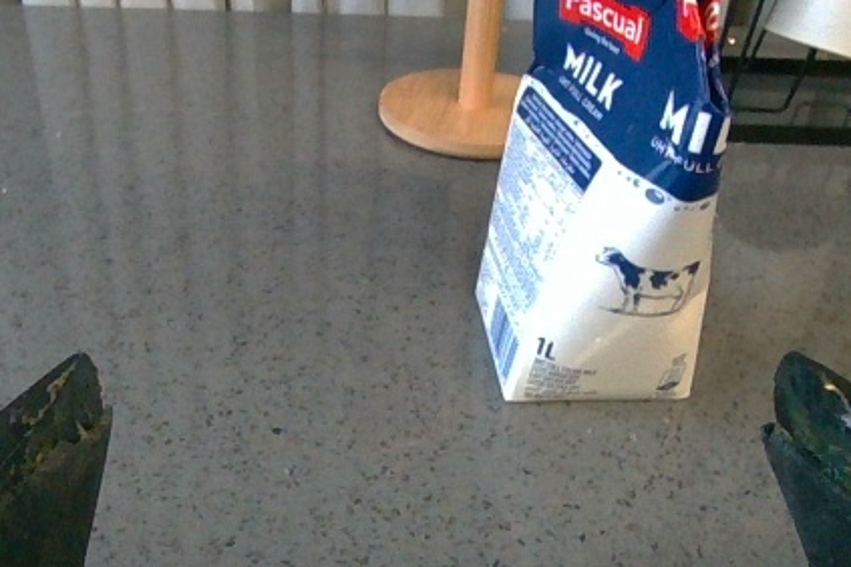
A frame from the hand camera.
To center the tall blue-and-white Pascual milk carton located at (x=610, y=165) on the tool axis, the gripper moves 3.0 inches to the right and 2.1 inches down.
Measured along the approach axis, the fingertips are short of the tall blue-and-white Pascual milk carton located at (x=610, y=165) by 6.1 inches.
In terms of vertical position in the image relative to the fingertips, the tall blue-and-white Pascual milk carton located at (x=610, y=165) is further up.
